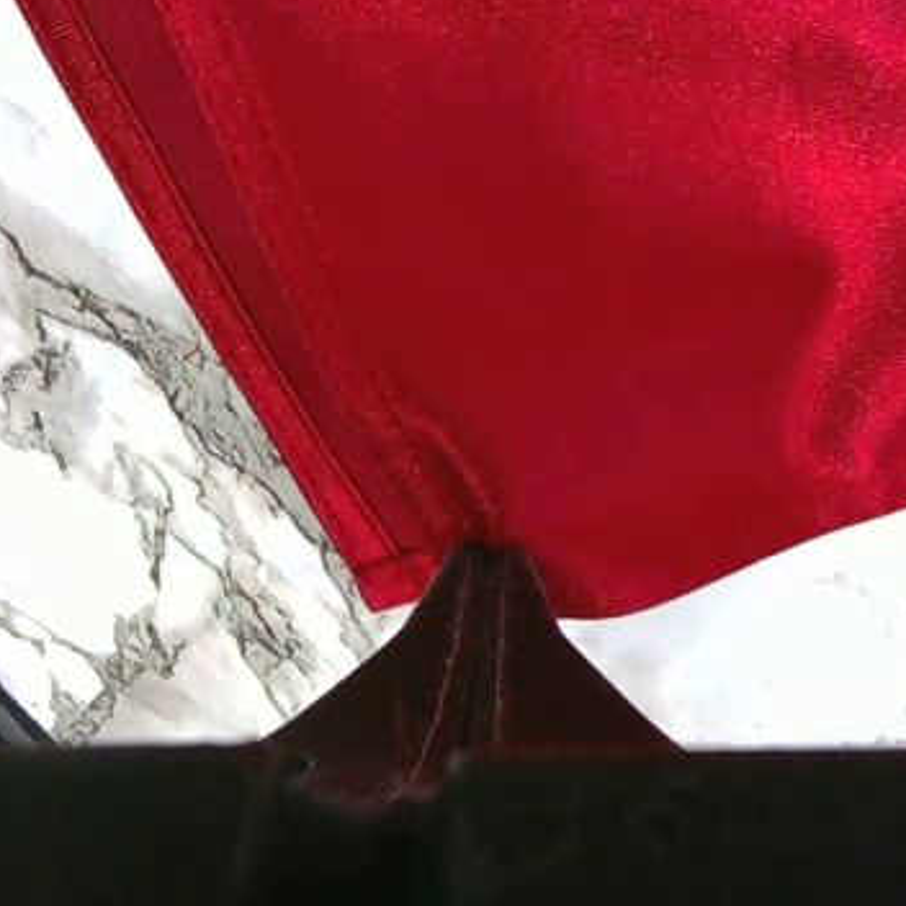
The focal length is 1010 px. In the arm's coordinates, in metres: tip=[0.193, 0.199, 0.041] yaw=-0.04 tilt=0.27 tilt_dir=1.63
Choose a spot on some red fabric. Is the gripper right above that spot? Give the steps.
Red fabric: pixel (655, 202)
Where the gripper would land: (498, 481)
Offset right in the image ≈ 0.024 m
Offset up in the image ≈ 0.047 m
Image right, in the arm's axes = (cos(yaw), sin(yaw)) = (cos(-0.04), sin(-0.04)) = (0.999, -0.040)
Image up, in the arm's axes = (-sin(yaw), cos(yaw)) = (0.040, 0.999)
Move = offset right × image right + offset up × image up = 0.024 × (0.999, -0.040) + 0.047 × (0.040, 0.999) = (0.026, 0.046) m
New position = tip + move = (0.193, 0.199) + (0.026, 0.046) = (0.219, 0.245) m
Length of the move = √(0.026² + 0.046²) = 0.053 m
Lined up (within 0.02 m)? 0.053 ≥ 0.02, so no
